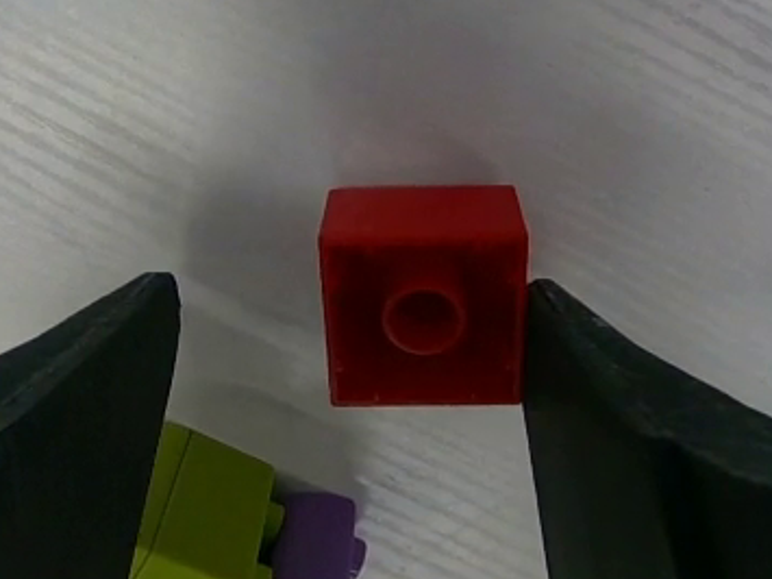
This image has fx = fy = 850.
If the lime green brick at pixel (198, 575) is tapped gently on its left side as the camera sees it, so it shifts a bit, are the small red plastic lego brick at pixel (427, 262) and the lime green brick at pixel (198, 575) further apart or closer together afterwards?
Closer together.
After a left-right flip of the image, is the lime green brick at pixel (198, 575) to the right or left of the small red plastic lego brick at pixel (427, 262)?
Right.
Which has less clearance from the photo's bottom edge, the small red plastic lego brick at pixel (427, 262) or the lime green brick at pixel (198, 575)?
The lime green brick.
